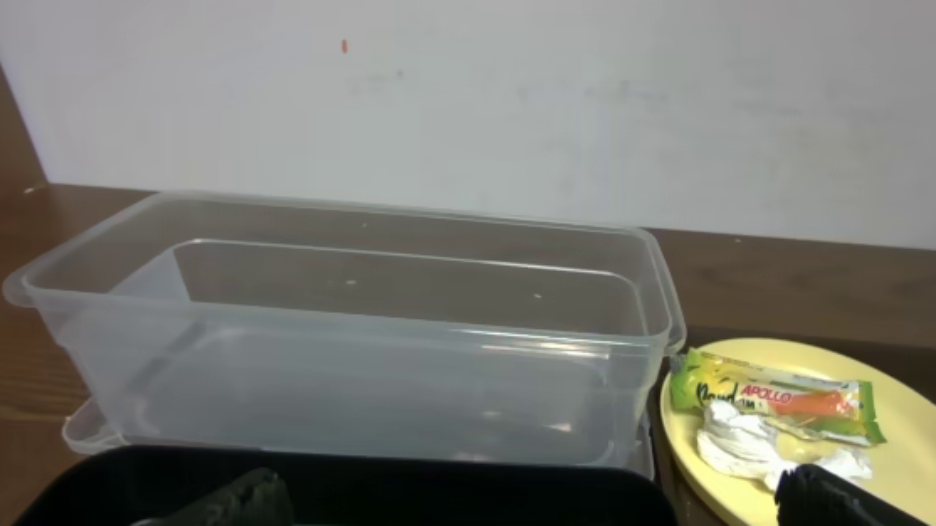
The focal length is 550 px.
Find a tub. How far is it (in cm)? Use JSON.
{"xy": [343, 338], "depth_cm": 25.5}
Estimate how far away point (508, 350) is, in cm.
25.3
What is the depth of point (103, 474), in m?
0.25
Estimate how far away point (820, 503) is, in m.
0.08
